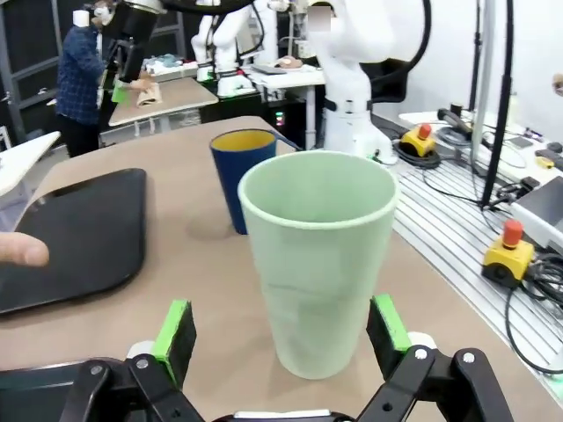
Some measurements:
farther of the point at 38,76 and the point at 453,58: The point at 38,76
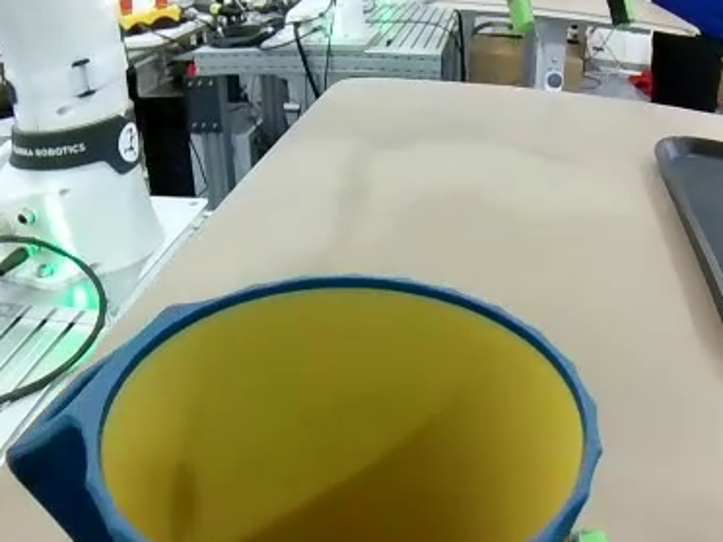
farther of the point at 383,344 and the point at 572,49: The point at 572,49
